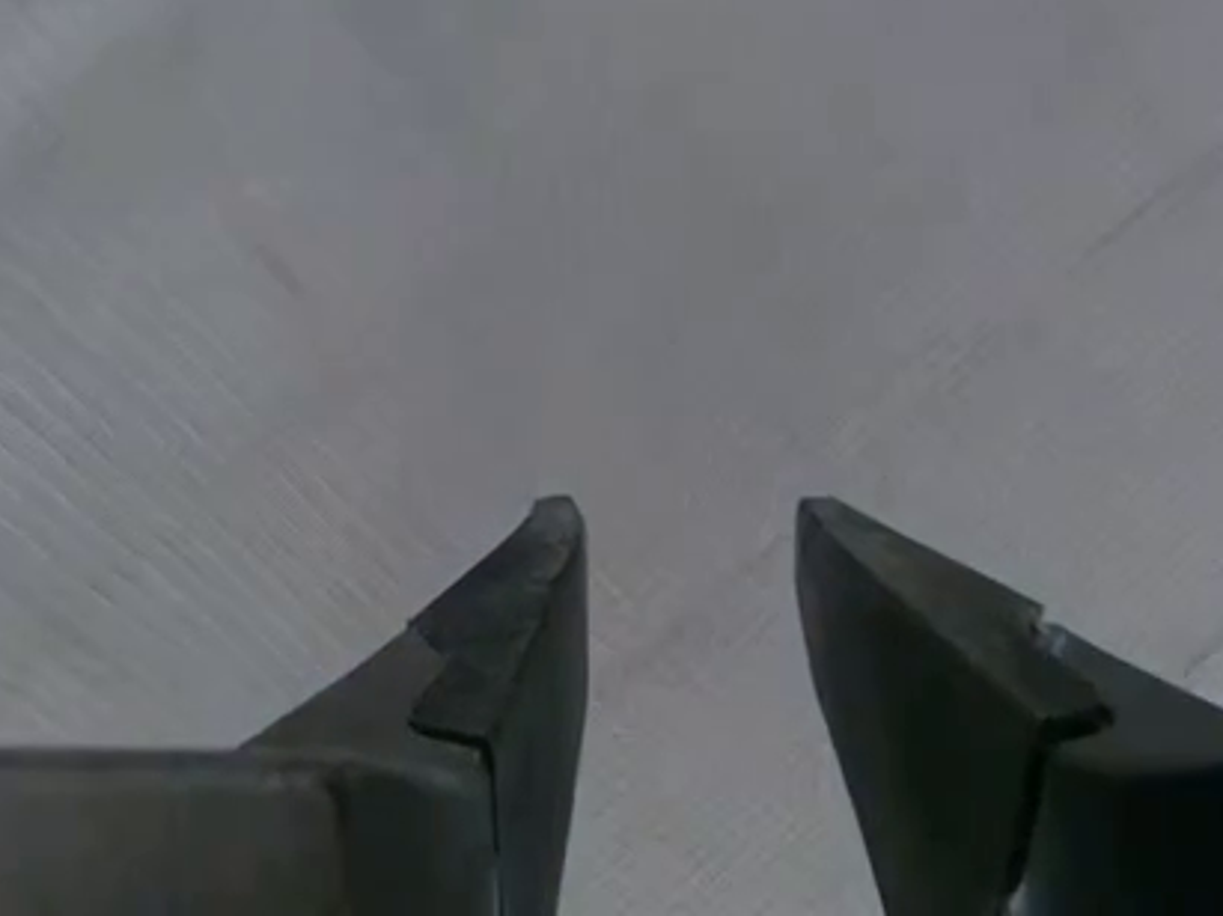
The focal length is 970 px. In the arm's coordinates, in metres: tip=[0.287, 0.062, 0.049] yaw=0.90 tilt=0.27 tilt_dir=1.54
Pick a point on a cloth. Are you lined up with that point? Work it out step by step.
Cloth: pixel (685, 560)
Spot straight below the gripper: (591, 448)
Gap right in the image ≈ 0.017 m
Gap up in the image ≈ -0.021 m
Image right, in the arm's axes = (cos(yaw), sin(yaw)) = (cos(0.90), sin(0.90)) = (0.622, 0.783)
Image up, in the arm's axes = (-sin(yaw), cos(yaw)) = (-0.783, 0.622)
Move = gap right · image right + gap up · image up = 0.017 · (0.622, 0.783) + (-0.021) · (-0.783, 0.622) = (0.027, 0.000) m
New position = tip + move = (0.287, 0.062) + (0.027, 0.000) = (0.314, 0.062) m
Distance to move = √(0.027² + 0.000²) = 0.027 m
Lined up (within 0.02 m)? 0.027 ≥ 0.02, so no
